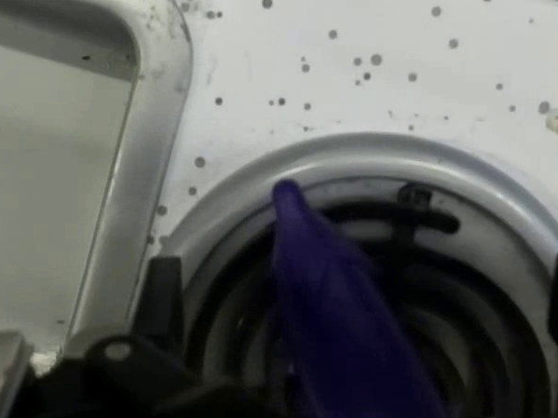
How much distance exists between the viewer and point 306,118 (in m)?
0.20

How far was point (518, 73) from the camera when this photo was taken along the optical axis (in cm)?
19.5

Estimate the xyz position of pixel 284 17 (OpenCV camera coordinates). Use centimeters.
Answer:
(0.1, -5.4, 19.3)

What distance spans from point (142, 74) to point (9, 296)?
132 millimetres

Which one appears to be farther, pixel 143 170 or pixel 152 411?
pixel 143 170

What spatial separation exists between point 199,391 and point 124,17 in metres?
0.12

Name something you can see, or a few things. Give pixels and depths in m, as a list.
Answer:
- dark purple eggplant (347,313): 0.155 m

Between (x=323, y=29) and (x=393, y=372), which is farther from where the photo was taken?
(x=323, y=29)

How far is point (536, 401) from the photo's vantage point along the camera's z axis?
0.19 m

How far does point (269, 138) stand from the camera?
19.9 cm

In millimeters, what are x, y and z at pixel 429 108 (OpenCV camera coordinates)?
(43, -29, 197)

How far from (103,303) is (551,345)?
0.426 feet

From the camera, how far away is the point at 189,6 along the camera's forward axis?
0.19 m

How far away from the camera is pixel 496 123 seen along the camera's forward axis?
0.648ft

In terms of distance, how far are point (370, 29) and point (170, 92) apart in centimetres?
5.9

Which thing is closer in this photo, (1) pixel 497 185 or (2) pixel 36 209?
(1) pixel 497 185

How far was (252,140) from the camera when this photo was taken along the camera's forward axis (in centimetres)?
19.9

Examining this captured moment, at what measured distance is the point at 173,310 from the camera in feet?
0.44
